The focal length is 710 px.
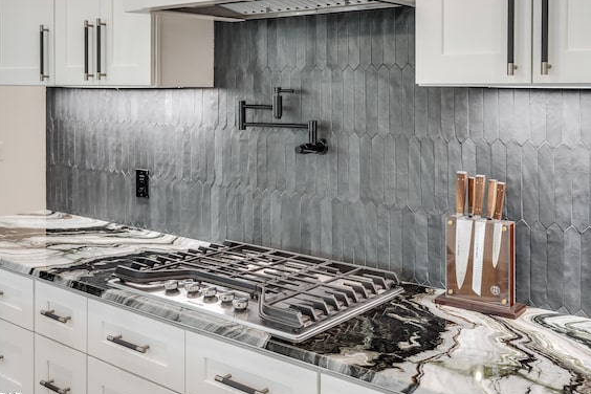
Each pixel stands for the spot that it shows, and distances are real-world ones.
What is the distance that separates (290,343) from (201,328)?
299mm

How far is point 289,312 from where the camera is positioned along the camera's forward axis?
179cm

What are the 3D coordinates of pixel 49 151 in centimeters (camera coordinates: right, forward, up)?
(-125, 359, 23)

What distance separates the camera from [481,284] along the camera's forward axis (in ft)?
6.43

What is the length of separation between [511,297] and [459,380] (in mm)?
515

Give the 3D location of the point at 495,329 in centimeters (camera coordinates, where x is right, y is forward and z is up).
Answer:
(51, 182, -34)

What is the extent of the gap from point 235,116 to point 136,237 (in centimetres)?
71

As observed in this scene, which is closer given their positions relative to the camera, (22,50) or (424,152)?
(424,152)

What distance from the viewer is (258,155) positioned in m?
2.64

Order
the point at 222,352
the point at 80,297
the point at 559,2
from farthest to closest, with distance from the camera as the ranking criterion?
the point at 80,297 → the point at 222,352 → the point at 559,2

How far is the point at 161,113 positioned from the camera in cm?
299

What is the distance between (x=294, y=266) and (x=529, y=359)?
921 mm

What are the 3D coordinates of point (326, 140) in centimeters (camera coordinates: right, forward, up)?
(11, 242, 19)

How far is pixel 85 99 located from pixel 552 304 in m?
2.33

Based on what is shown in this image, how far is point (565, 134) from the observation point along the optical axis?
190cm

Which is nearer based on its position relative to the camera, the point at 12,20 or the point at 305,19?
the point at 305,19

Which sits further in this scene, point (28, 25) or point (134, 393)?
point (28, 25)

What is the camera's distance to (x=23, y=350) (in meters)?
2.56

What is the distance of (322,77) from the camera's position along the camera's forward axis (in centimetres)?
241

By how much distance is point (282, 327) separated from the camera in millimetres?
1783

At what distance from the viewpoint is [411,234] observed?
2.24 meters

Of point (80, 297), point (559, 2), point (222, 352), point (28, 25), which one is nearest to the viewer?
point (559, 2)

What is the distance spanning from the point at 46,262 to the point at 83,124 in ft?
3.39
